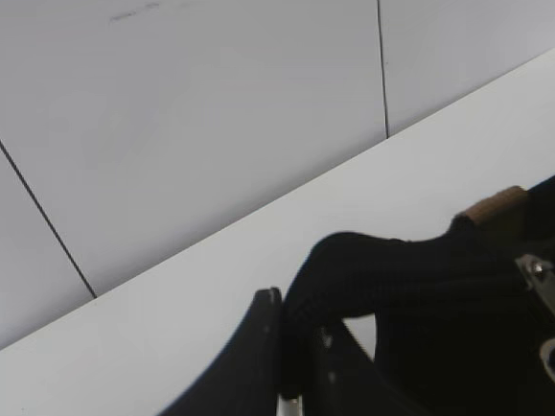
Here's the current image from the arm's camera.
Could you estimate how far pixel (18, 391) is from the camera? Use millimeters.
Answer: Approximately 395 millimeters.
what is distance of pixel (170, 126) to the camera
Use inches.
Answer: Roughly 18.8 inches from the viewpoint.
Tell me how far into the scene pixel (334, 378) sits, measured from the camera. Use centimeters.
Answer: 7.9 centimeters or so.
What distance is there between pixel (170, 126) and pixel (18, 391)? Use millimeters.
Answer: Approximately 269 millimeters.
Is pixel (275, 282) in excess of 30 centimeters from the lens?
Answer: Yep
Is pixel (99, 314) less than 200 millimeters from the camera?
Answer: Nope
